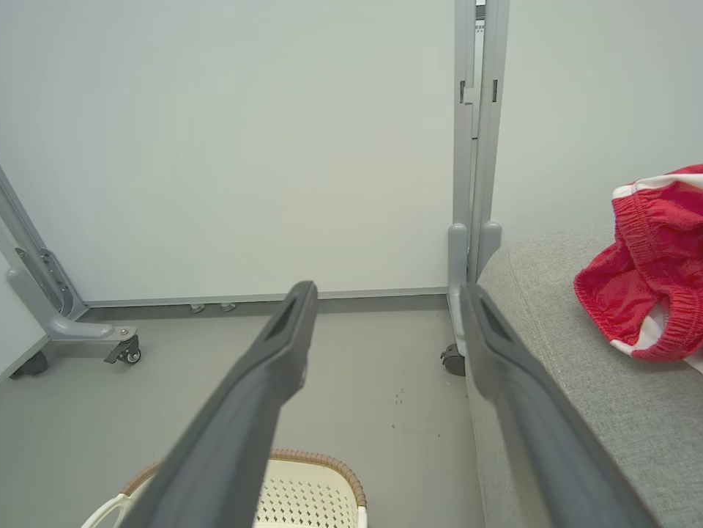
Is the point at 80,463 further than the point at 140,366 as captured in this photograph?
No

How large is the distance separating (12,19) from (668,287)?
1.010 metres

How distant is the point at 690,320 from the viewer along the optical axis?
0.691ft

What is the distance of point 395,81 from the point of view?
61.3 cm

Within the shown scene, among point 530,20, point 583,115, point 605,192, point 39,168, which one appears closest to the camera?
point 530,20

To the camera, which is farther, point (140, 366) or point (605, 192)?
point (140, 366)

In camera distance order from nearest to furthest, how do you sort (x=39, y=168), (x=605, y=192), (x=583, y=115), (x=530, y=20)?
(x=530, y=20) < (x=583, y=115) < (x=605, y=192) < (x=39, y=168)

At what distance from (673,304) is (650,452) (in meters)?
0.094

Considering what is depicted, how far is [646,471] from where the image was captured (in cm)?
19.5

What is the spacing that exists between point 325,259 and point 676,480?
685 millimetres

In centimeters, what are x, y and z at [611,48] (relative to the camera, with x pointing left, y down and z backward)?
(-42.2, -35.0, -54.1)

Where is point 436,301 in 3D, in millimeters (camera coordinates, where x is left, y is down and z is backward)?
(-211, 94, -879)

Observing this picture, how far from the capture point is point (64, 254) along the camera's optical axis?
88.6 cm

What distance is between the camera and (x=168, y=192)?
2.525 ft

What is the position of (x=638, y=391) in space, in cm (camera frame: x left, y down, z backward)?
(-19.8, 8.8, -23.2)

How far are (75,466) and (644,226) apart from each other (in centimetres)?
89.1

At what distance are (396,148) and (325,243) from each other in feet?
0.835

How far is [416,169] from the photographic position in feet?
2.247

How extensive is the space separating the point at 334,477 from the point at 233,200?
0.558 m

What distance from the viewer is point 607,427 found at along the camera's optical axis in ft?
0.740

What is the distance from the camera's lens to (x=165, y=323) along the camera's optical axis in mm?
969

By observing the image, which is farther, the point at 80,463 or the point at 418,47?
the point at 80,463

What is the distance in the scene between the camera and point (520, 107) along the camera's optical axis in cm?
60.6
